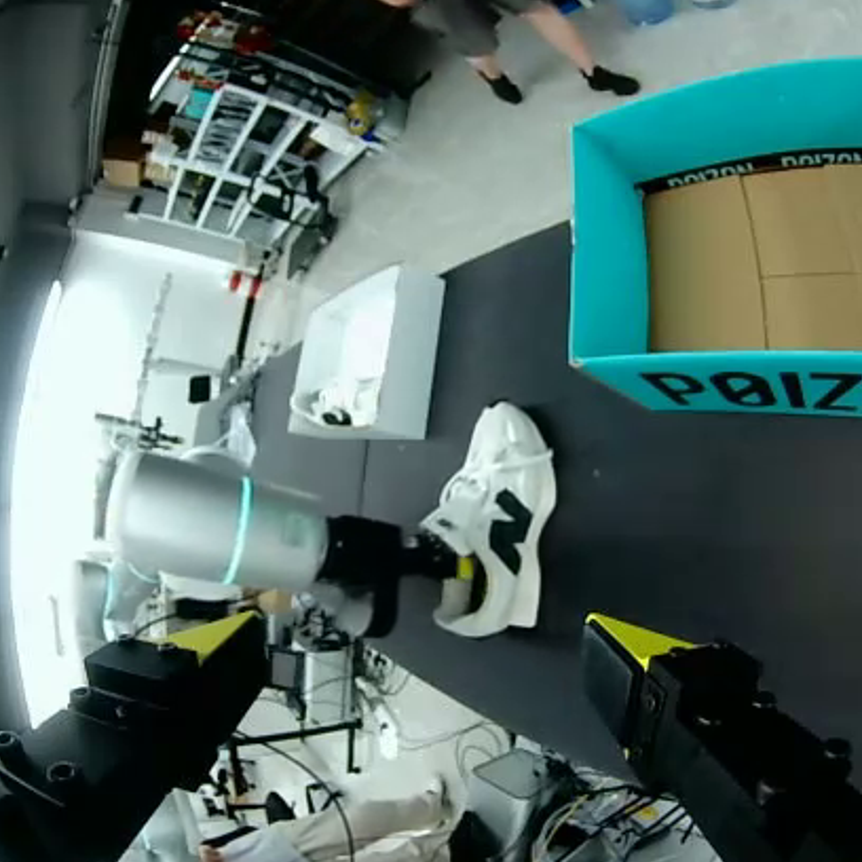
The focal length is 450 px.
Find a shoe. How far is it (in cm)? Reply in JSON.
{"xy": [491, 516], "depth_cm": 49.8}
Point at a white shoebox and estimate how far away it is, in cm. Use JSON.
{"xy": [341, 351], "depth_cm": 99.9}
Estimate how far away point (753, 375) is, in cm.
25.8
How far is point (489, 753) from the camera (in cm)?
147.3
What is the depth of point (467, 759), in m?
1.55
